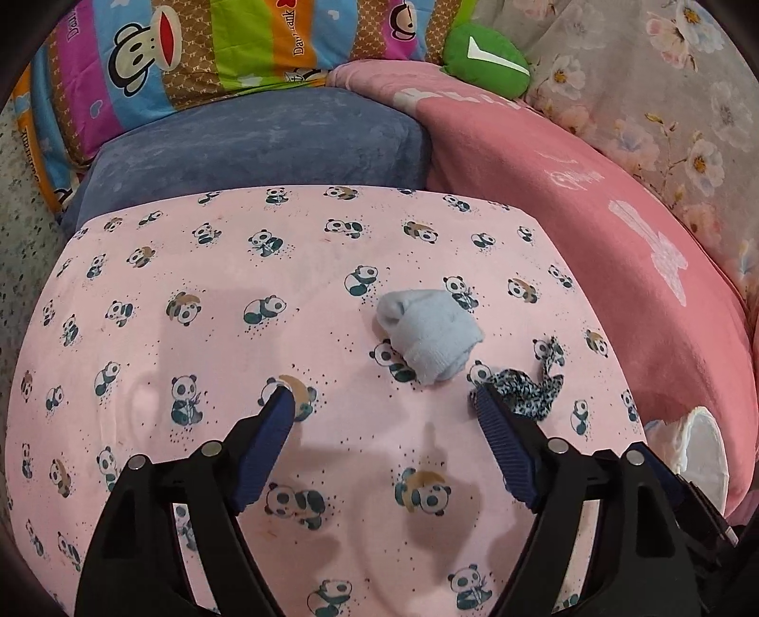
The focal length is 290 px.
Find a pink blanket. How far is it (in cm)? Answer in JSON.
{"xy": [592, 223], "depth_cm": 34.0}
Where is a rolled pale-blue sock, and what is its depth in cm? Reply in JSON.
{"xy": [429, 340], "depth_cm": 16.6}
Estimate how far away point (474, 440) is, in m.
0.173
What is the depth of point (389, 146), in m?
0.523
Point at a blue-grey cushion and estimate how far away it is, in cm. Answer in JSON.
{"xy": [256, 147], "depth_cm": 37.7}
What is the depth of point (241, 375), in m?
0.170
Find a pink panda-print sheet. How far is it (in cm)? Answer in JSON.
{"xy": [214, 294], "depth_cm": 20.1}
